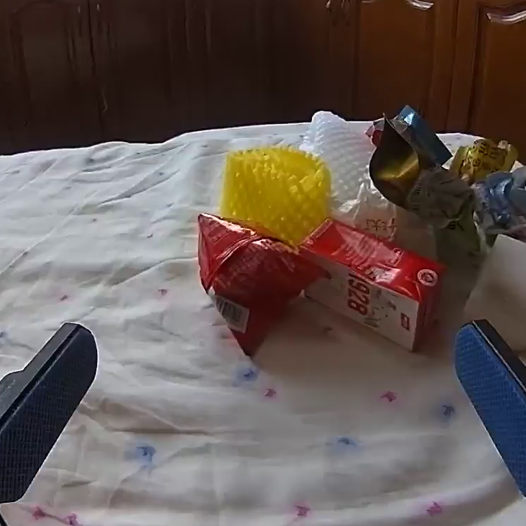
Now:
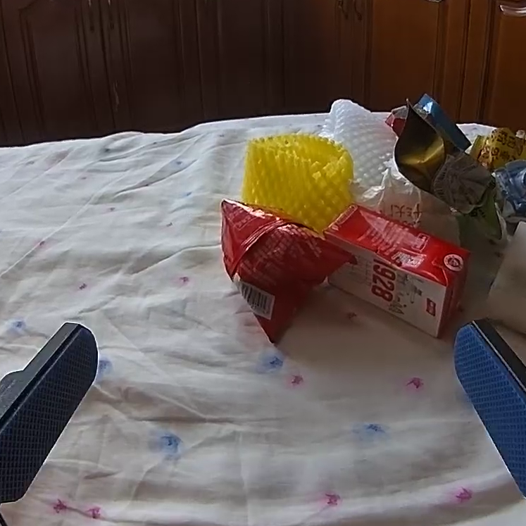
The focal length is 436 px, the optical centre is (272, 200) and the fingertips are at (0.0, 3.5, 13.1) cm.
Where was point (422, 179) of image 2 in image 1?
[397, 194]
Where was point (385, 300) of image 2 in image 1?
[360, 313]
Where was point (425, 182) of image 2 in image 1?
[400, 197]
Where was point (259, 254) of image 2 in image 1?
[233, 268]
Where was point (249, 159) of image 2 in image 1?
[227, 172]
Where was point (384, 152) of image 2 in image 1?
[363, 164]
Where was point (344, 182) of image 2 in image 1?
[321, 195]
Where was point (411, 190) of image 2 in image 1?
[386, 204]
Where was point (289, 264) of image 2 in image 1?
[263, 278]
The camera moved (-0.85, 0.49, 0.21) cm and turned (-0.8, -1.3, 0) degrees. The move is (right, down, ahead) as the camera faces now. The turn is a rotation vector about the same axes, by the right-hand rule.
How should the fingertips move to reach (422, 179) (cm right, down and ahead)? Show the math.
Same point in image 1: (397, 194)
Lens distortion: too large to triangulate
Depth by eye ≈ 22.9 cm
Right of the camera ≈ 8.2 cm
Down from the camera ≈ -1.2 cm
From the fingertips = (right, down, depth) - fingertips = (8.2, -1.2, 22.9) - (0.0, 3.5, 13.1) = (8.2, -4.7, 9.8) cm
Between the fingers? no
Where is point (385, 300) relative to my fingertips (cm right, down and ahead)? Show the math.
Same point in image 1: (360, 313)
Lens distortion: too large to triangulate
Depth by eye ≈ 24.4 cm
Right of the camera ≈ 6.6 cm
Down from the camera ≈ 5.8 cm
From the fingertips = (right, down, depth) - fingertips = (6.6, 5.8, 24.4) - (0.0, 3.5, 13.1) = (6.6, 2.3, 11.3) cm
Between the fingers? no
